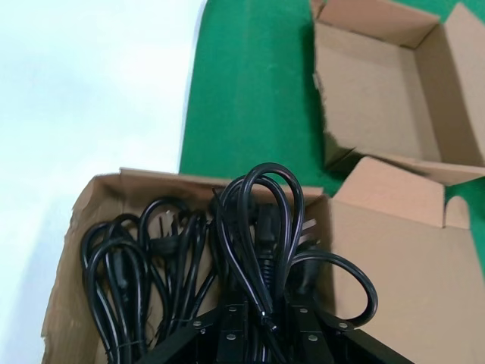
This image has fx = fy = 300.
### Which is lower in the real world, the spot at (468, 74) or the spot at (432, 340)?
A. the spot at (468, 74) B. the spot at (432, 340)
B. the spot at (432, 340)

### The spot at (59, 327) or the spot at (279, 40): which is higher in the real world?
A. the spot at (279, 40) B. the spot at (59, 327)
B. the spot at (59, 327)

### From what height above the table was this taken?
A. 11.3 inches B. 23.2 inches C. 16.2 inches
A. 11.3 inches

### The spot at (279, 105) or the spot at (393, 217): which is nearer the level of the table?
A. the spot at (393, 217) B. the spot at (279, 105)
B. the spot at (279, 105)

